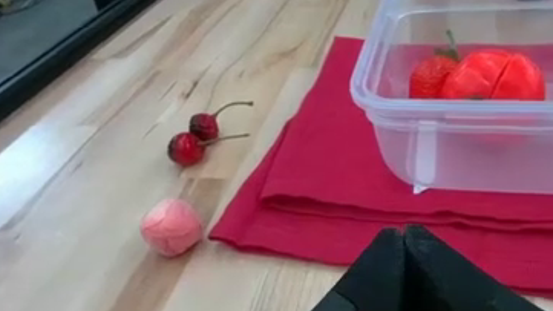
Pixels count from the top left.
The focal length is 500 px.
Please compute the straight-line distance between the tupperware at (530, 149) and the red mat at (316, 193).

12.2cm

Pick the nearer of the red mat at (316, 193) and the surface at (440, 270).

The surface at (440, 270)

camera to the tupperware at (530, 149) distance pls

23.7cm

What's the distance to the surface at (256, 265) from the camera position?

26.8cm

